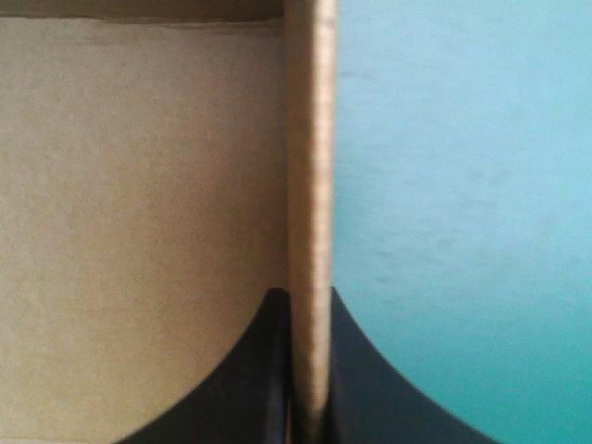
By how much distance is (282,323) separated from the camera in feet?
0.321

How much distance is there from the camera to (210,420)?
0.211 ft

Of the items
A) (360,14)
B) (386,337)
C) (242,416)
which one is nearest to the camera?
(242,416)

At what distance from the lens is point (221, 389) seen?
7.4cm

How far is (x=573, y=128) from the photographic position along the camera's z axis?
0.205 m

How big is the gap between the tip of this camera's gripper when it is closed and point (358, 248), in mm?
90

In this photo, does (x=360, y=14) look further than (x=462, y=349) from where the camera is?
No

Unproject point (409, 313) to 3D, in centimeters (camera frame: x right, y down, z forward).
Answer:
(5.4, 5.3, 21.5)

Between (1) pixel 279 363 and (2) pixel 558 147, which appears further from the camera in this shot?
(2) pixel 558 147

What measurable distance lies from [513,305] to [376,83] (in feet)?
0.407

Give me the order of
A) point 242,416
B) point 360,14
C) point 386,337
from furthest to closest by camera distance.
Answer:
point 386,337 → point 360,14 → point 242,416

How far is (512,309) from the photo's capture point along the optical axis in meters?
0.219

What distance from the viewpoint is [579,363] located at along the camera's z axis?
0.746 feet

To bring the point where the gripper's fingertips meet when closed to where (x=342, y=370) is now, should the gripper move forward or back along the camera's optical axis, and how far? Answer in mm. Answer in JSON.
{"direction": "back", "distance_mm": 42}

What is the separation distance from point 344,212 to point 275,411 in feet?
0.460

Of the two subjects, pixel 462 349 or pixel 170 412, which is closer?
pixel 170 412

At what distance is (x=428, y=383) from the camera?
8.76 inches

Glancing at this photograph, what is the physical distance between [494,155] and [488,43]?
1.90 inches

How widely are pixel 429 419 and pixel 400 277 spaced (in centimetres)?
15.0

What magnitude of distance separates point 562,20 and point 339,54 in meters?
0.096

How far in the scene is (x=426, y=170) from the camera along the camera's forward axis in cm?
20.3

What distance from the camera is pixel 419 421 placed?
64mm

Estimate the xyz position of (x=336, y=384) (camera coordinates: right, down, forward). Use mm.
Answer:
(7, 30, 76)

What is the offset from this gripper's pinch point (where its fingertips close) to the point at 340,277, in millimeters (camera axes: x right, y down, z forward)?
(20, 3, 87)

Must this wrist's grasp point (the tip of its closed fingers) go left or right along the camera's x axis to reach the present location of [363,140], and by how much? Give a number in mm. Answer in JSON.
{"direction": "right", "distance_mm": 29}

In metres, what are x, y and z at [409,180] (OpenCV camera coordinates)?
(0.051, -0.009, 0.204)
